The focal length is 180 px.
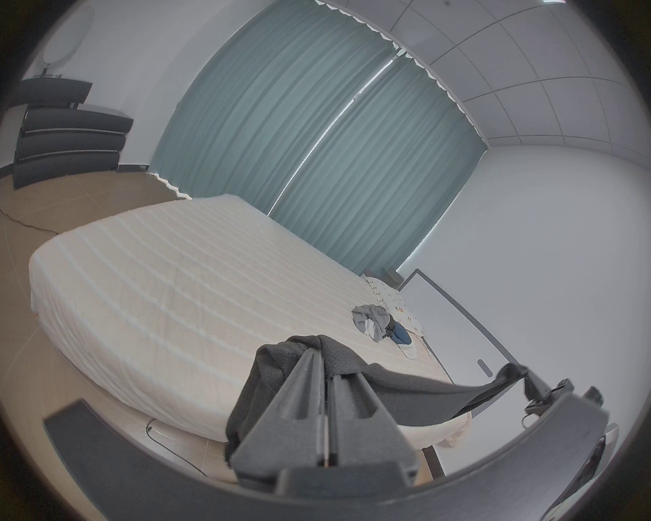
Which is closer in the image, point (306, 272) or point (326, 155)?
point (306, 272)

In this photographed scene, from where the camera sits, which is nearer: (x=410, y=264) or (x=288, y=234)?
(x=288, y=234)

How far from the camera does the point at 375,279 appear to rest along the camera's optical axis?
180.8 centimetres

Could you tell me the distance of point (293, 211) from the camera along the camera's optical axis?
1.811 m

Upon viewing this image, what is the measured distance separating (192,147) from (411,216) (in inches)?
102.88

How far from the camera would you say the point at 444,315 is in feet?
4.203

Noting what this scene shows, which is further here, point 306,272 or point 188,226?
point 306,272

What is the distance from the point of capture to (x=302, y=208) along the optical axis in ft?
5.923

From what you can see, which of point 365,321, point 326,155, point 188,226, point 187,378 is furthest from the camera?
point 326,155

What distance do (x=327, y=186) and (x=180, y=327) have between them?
1.730 meters

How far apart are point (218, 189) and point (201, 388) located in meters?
1.927

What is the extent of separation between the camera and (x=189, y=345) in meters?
0.303

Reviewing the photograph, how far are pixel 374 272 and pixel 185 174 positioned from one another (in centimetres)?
253.2

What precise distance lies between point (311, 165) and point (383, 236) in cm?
113.1

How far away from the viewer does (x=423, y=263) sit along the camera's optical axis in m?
1.857

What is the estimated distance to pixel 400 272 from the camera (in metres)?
2.116

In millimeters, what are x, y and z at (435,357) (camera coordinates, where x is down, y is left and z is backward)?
(774, -876, -1136)

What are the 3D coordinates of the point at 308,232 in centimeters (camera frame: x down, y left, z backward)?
(-30.1, 18.1, -191.6)

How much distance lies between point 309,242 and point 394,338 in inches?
52.32

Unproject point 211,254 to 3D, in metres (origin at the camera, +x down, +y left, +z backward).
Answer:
(-0.020, 0.427, -0.597)

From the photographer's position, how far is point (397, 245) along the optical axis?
2.080 meters

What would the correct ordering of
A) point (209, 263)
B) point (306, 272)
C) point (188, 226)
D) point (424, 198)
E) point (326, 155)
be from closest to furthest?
point (209, 263) → point (188, 226) → point (306, 272) → point (326, 155) → point (424, 198)

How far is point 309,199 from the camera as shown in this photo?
1.780m
